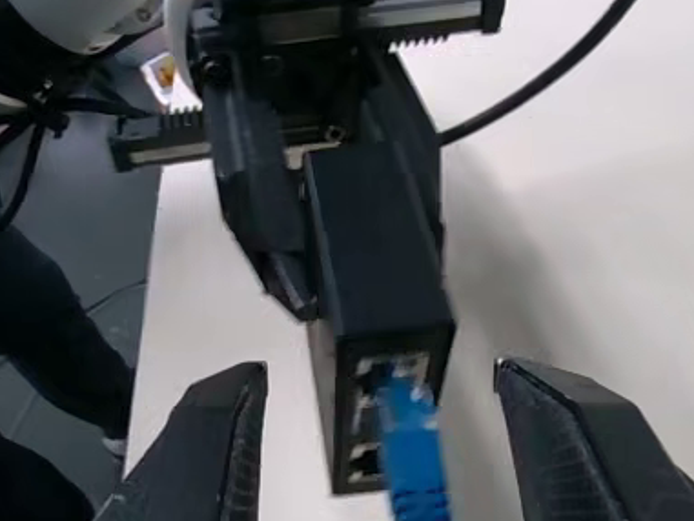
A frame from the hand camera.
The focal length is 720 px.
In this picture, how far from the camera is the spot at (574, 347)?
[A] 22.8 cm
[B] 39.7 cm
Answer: A
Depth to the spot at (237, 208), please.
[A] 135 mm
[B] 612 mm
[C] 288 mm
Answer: A
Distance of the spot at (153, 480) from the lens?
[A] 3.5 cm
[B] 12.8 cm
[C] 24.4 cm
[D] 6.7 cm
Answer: D
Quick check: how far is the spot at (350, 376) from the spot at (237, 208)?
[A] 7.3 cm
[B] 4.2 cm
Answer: B
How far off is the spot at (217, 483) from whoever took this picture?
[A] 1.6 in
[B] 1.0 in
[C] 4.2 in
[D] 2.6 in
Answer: D
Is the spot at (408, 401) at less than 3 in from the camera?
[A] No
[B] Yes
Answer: A
